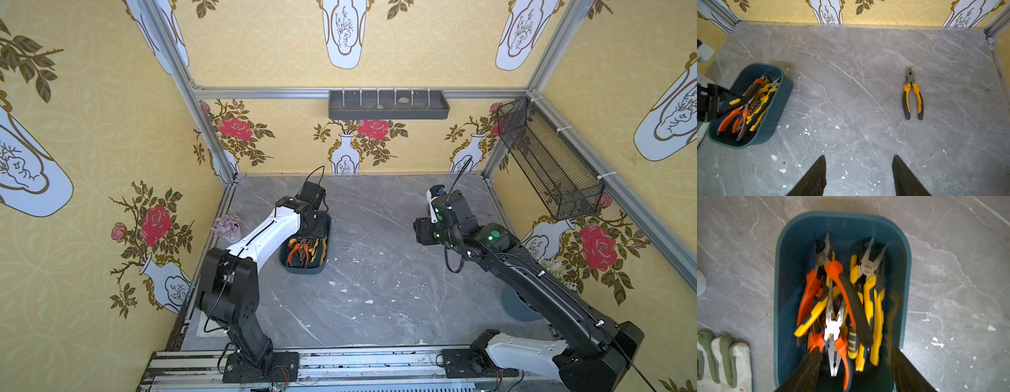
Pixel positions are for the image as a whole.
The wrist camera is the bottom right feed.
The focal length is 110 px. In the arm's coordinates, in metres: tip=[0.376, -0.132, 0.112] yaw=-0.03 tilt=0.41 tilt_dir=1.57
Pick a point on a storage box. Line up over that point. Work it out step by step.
Storage box: pixel (785, 272)
Spot straight below the gripper: (855, 329)
Offset right in the image ≈ -0.092 m
Offset up in the image ≈ 0.070 m
Image right, in the arm's axes = (cos(yaw), sin(yaw)) = (cos(-0.03), sin(-0.03)) = (1.000, -0.030)
Image up, in the arm's axes = (-sin(yaw), cos(yaw)) = (0.030, 1.000)
Move = offset right * image right + offset up * image up = -0.092 * (1.000, -0.030) + 0.070 * (0.030, 1.000) = (-0.090, 0.073) m
New position = tip + move = (0.376, -0.132) + (-0.090, 0.073) = (0.286, -0.059) m
Length of the move = sqrt((-0.090)^2 + 0.073^2) = 0.116 m
Lined up before moving (within 0.02 m)? 0.116 >= 0.02, so no
